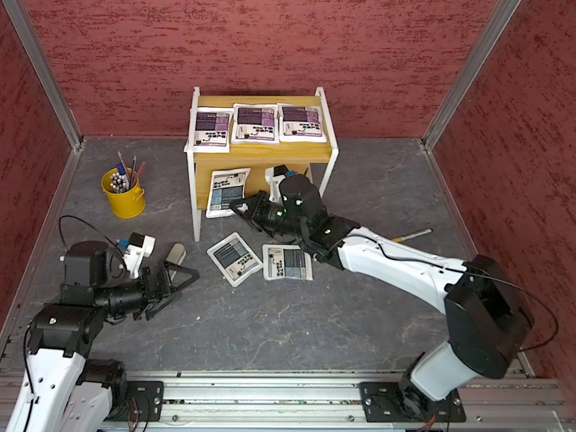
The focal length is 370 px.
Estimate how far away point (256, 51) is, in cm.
101.4
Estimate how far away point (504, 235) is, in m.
0.933
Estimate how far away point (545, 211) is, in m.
0.810
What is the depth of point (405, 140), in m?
1.241
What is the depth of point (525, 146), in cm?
86.5
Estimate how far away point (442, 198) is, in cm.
111.0
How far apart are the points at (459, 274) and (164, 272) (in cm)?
43.7
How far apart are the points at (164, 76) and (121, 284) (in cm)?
65.6
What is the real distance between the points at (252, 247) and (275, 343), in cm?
24.1
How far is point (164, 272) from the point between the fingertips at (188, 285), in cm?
9.4
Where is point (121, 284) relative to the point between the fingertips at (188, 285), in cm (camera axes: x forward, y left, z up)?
-7.5, 10.4, 2.3
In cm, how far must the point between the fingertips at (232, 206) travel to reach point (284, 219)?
14.9
